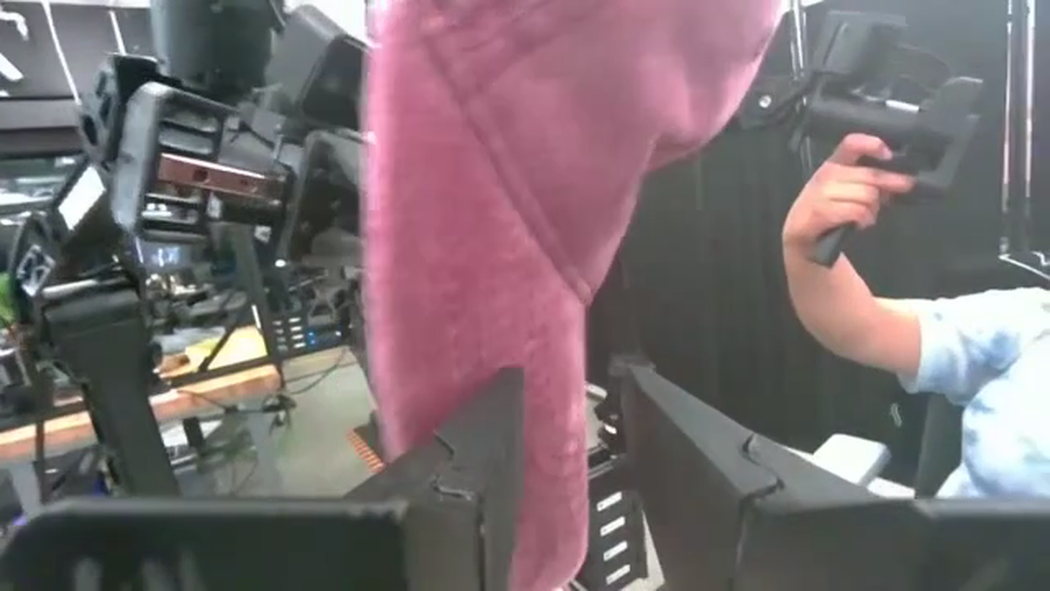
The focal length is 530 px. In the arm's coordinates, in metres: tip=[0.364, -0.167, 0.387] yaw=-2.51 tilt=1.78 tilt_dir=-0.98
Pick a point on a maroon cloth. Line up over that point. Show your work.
Maroon cloth: at (483, 215)
Going straight down, the gripper lands at: (577, 393)
Offset right in the image ~ -0.012 m
Offset up in the image ~ 0.002 m
Image right, in the arm's axes = (cos(yaw), sin(yaw)) = (cos(-2.51), sin(-2.51)) = (-0.807, -0.590)
Image up, in the arm's axes = (-sin(yaw), cos(yaw)) = (0.590, -0.807)
Move = offset right * image right + offset up * image up = -0.012 * (-0.807, -0.590) + 0.002 * (0.590, -0.807) = (0.011, 0.005) m
New position = tip + move = (0.364, -0.167) + (0.011, 0.005) = (0.375, -0.162) m
Length of the move = sqrt(0.011**2 + 0.005**2) = 0.012 m
Already lined up (within 0.02 m)? 0.012 < 0.02, so yes
